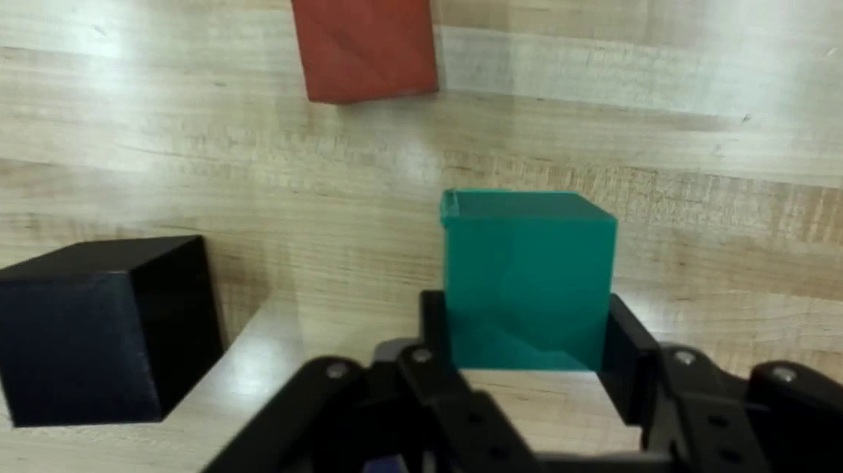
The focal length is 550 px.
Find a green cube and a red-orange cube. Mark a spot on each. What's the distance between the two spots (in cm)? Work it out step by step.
Green cube: at (529, 287), depth ≈ 15.1 cm
Red-orange cube: at (367, 53), depth ≈ 19.0 cm
Offset across the image ≈ 9.4 cm
Depth offset = 19.0 - 15.1 = 3.9 cm
Distance = √(offset across the image² + depth offset²) = √(9.4² + 3.9²) = 10.2 cm
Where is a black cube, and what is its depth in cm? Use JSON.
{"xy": [64, 346], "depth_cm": 21.9}
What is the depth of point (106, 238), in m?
0.279
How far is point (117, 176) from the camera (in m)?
0.269
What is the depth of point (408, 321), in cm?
28.1
